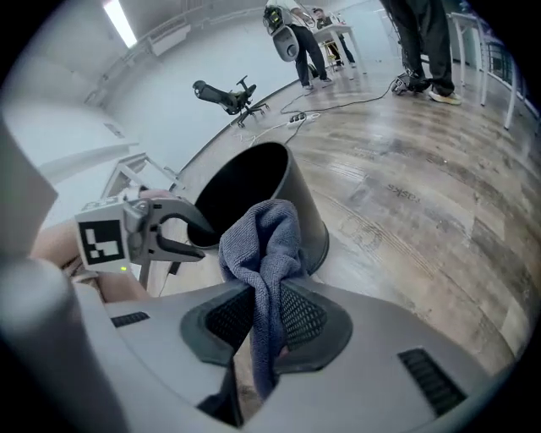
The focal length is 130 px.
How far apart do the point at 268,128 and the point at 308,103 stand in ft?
1.666

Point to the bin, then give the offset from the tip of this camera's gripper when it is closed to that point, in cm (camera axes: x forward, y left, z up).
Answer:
(253, 190), offset (18.2, 2.8, 10.8)

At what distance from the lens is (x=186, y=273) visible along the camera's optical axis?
55.3 centimetres

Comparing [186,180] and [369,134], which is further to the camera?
[186,180]

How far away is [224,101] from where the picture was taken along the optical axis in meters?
1.573

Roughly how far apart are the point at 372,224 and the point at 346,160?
0.918 feet

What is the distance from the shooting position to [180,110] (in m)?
2.182

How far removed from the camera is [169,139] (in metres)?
2.426

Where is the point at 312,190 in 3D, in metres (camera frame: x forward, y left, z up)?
(0.433, -0.154, 0.085)

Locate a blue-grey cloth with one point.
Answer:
(265, 246)

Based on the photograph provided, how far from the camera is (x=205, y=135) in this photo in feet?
9.213

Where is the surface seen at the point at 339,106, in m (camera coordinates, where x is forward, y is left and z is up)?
(0.703, -0.521, 0.800)

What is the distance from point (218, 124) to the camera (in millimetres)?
2801

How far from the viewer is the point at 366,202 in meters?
0.307

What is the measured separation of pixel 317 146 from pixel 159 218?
660 mm

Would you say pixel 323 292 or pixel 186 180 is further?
pixel 186 180

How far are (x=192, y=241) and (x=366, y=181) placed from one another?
476 millimetres

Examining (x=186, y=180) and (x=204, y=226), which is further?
(x=186, y=180)

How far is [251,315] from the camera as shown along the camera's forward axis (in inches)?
3.56
